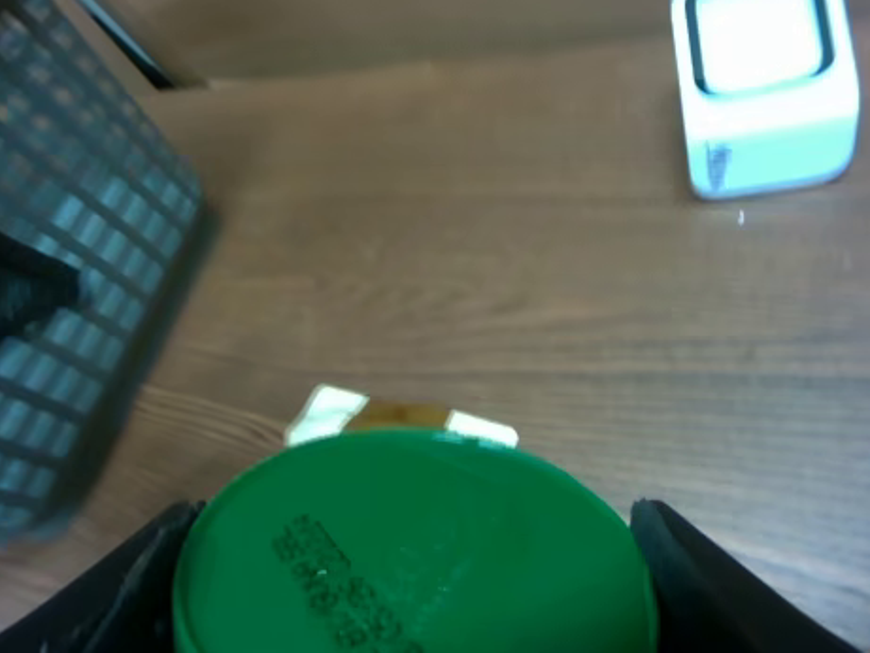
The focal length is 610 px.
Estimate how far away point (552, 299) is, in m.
0.416
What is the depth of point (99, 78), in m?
0.472
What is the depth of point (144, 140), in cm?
51.4
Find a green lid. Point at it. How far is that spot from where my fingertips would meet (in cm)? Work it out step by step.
Where the fingertips would meet: pixel (423, 535), depth ≈ 9.5 cm
Green lid: pixel (399, 540), depth ≈ 8.1 cm
Forward = object depth - fingertip depth = 8.1 - 9.5 = -1.4 cm
Right of the fingertips ≈ -0.3 cm
Down from the fingertips ≈ -0.4 cm
Distance = sqrt(forward^2 + right^2 + down^2) = sqrt((-1.4)^2 + (-0.3)^2 + (-0.4)^2) = 1.5 cm
